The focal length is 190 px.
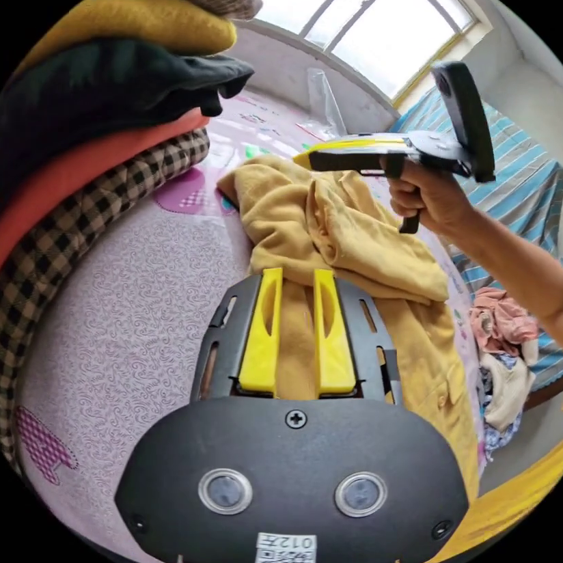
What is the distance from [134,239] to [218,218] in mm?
117

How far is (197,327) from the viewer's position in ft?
0.587

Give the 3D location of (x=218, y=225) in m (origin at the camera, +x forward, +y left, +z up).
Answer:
(0.250, 0.087, 0.076)

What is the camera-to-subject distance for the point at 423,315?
1.112 feet

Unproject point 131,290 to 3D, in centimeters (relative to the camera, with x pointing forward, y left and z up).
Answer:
(16.1, 15.3, -1.1)

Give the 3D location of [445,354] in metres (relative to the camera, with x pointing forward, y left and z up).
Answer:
(0.313, -0.367, -0.172)

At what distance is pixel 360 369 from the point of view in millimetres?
66

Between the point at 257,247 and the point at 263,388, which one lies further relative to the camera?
the point at 257,247

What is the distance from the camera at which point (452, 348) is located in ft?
1.080

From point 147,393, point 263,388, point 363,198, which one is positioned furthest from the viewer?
point 363,198

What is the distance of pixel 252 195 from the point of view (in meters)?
0.248

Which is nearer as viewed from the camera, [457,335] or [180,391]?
[180,391]

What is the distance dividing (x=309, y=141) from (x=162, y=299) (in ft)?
2.584

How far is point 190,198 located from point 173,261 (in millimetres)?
113

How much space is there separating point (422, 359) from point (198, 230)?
0.402 m

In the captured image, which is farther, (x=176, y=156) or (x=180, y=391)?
(x=176, y=156)

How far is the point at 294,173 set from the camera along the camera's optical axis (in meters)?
0.305

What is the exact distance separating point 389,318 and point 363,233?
0.154m

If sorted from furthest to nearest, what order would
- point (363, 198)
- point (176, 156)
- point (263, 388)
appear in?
1. point (363, 198)
2. point (176, 156)
3. point (263, 388)

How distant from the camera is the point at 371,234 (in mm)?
332

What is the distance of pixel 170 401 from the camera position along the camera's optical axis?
135mm

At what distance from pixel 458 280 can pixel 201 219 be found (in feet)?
4.066

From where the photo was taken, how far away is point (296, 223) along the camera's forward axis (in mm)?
235
